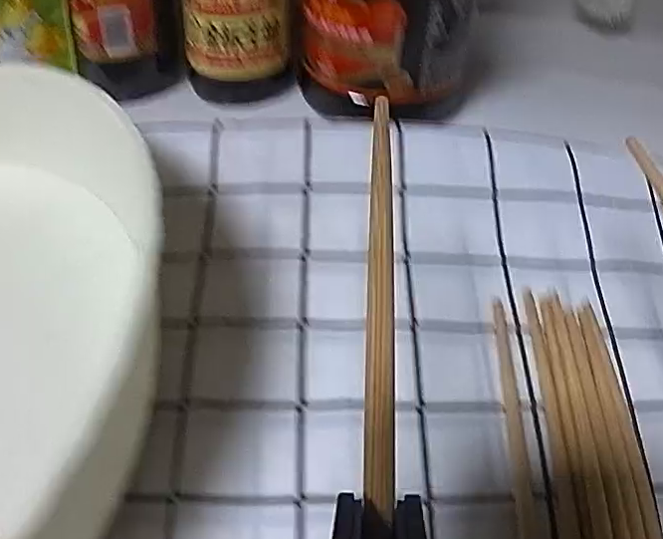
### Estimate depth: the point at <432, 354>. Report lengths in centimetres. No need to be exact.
Approximately 25 cm

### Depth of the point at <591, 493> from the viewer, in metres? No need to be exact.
Approximately 0.21 m

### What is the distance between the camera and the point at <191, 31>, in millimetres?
Approximately 334 mm

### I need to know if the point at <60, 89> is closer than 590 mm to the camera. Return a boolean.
True

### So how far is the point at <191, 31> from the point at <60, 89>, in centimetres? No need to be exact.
Approximately 11 cm

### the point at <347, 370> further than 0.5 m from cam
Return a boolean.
False

